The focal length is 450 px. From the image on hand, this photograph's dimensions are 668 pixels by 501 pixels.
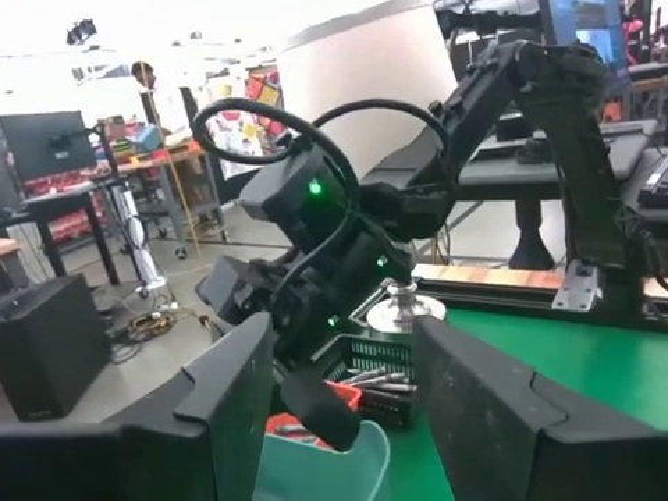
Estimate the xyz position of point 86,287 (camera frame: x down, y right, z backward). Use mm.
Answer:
(214, -1437, -2517)

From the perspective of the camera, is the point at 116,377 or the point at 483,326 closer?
the point at 483,326

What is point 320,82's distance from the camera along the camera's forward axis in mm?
531

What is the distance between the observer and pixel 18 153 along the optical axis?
8.799 ft

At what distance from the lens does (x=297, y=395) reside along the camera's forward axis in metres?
0.289

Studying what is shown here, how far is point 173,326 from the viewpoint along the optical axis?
2952mm

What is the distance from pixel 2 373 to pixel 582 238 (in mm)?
2472

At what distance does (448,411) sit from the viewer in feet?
0.281

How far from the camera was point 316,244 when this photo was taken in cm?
33.5

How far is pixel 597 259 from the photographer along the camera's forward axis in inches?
25.15

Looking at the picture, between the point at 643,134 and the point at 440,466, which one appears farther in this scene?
the point at 643,134

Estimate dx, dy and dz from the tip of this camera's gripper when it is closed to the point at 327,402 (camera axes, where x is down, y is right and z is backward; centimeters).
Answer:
(7.8, -0.7, -17.8)

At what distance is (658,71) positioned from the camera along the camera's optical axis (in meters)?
3.078

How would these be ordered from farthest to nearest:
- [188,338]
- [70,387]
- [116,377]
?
[188,338] → [116,377] → [70,387]

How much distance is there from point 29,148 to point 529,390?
3.395 m

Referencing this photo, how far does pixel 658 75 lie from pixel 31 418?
4.257m

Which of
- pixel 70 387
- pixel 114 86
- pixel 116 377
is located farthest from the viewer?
pixel 114 86

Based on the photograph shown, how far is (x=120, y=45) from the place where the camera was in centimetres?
489.2

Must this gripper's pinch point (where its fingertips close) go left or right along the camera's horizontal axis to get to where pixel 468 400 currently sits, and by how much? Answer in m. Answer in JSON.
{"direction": "right", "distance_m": 0.020}

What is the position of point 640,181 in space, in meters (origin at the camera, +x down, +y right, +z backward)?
(-0.144, 0.642, -0.985)

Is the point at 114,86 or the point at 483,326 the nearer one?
the point at 483,326

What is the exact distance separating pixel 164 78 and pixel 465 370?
572.1 centimetres

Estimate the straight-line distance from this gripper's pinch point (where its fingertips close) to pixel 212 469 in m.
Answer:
0.057

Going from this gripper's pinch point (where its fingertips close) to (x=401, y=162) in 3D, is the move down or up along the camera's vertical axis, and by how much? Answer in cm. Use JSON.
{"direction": "up", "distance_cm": 9.7}

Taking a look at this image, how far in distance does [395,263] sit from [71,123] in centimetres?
336.0

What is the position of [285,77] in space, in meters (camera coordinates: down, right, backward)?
(-0.218, -0.061, -0.566)

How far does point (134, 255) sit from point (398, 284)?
10.658 feet
